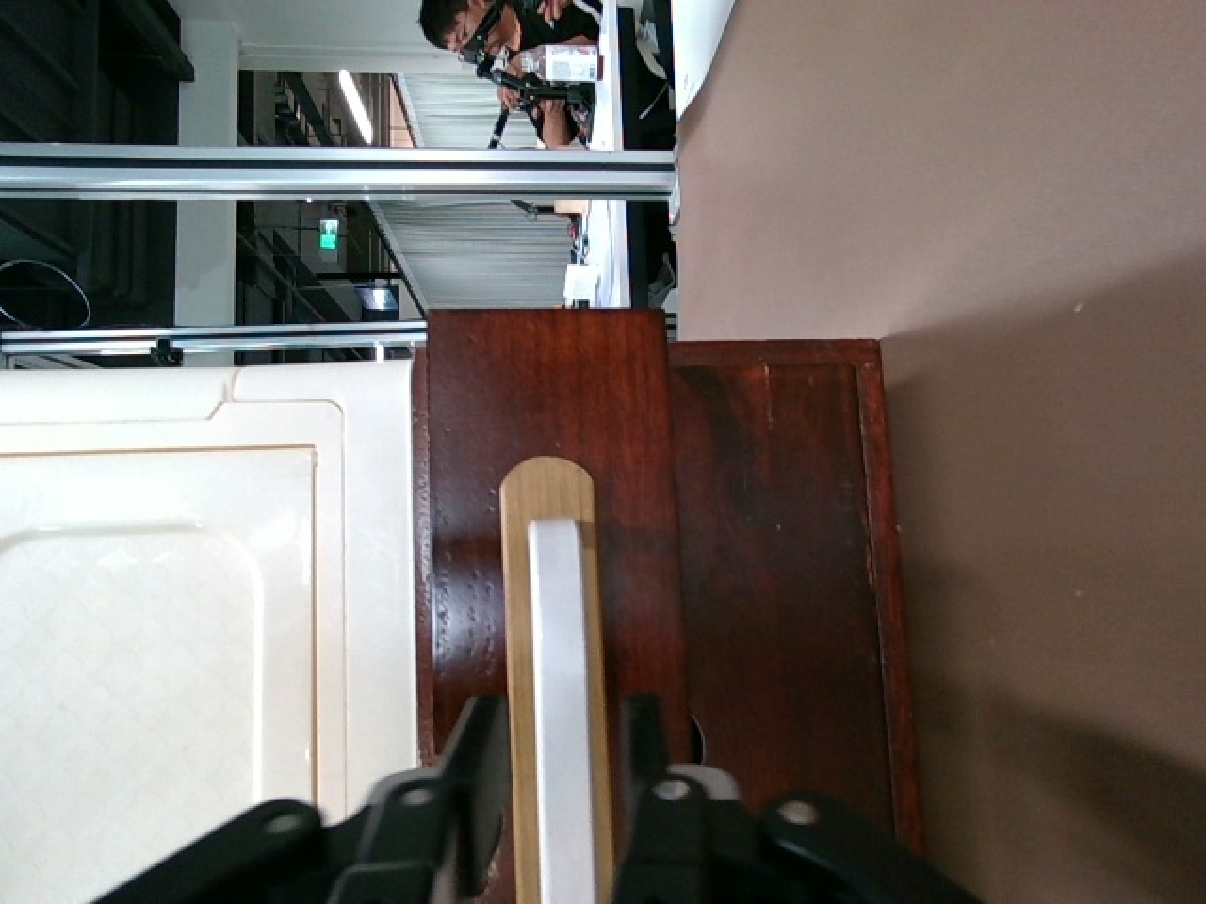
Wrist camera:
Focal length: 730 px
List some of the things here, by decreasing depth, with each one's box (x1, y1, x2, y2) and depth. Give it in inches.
dark wooden cabinet: [415, 311, 921, 849], 12.2 in
white door panel: [0, 362, 416, 904], 11.6 in
wooden handle: [499, 456, 614, 904], 8.6 in

